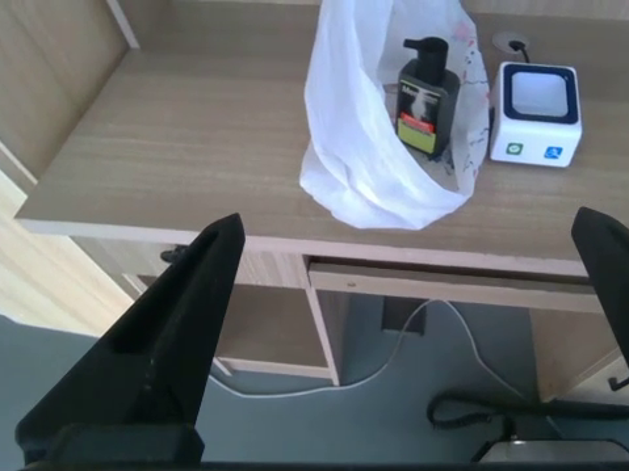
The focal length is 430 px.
[request] Is the breadth of the bottle smaller than 0.1 meters? Reply YES or NO.
[reply] YES
[request] In three-dimensional space, how far apart are the bag seen at (385, 189) and the bottle seen at (428, 84), in m?
[reply] ~0.134 meters
